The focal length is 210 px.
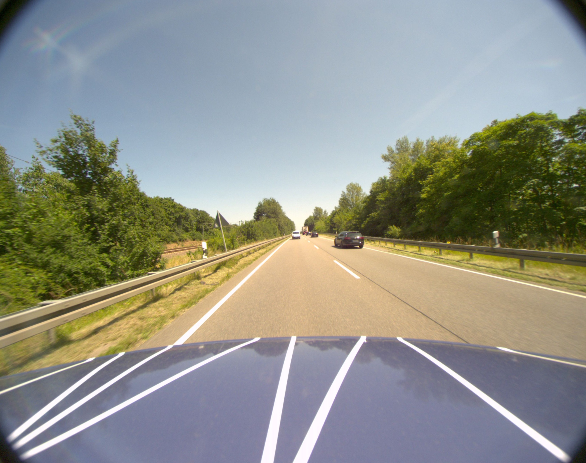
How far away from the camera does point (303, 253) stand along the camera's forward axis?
15412 mm

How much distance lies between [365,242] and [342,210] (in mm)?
64634

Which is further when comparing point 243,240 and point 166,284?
point 243,240

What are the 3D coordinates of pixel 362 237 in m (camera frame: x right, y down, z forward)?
(4.93, 0.23, 14.90)

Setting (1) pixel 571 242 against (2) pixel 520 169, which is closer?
(1) pixel 571 242

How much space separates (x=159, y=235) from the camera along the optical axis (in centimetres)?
866

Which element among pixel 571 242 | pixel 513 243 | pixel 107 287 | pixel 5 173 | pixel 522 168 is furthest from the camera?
pixel 5 173

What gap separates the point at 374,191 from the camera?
37.8 metres

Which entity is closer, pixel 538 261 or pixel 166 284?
pixel 166 284

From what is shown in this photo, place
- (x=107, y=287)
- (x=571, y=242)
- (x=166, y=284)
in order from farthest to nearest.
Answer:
(x=571, y=242), (x=107, y=287), (x=166, y=284)

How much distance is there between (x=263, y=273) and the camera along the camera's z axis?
856cm

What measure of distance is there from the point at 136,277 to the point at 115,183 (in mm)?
3396

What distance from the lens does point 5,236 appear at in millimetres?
5553

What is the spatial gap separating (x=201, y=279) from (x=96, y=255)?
331cm

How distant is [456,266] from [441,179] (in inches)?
632

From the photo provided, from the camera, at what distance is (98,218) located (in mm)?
6994

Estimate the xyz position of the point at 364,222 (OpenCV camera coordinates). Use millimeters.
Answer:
(13085, -2041, 38365)

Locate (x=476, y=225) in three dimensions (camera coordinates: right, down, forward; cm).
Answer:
(1282, -56, 1450)

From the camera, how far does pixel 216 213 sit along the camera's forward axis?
9.94 meters

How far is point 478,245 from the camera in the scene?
573 inches

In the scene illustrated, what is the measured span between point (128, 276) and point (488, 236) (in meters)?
21.4

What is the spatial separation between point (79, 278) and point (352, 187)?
79719 millimetres

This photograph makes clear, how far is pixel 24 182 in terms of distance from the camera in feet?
108
